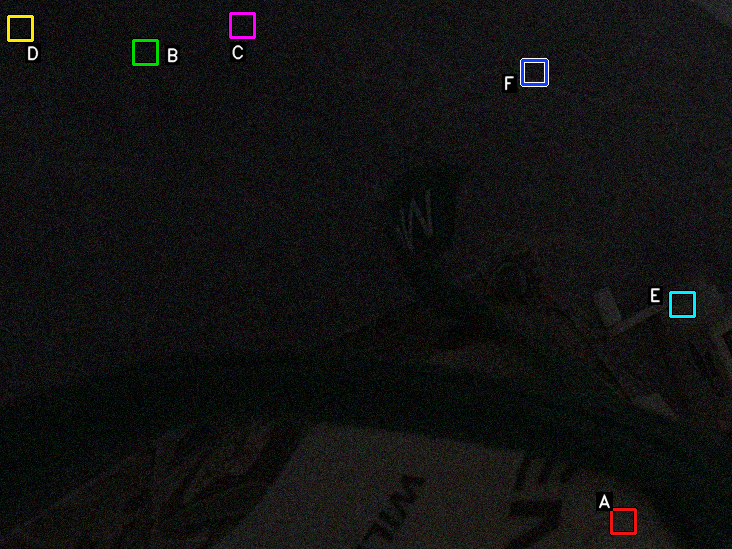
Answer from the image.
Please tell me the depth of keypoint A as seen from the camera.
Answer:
Maybe 9.3 cm.
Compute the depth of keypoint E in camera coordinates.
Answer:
Estimated at 38.1 cm.
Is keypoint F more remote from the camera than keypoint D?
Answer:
Yes.
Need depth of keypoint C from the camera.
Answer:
36.1 cm from the camera.
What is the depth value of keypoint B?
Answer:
Looks like 34.5 cm.
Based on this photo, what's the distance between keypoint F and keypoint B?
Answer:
I'd say 19.5 cm.
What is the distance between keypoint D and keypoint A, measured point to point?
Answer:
Roughly 31.3 cm.
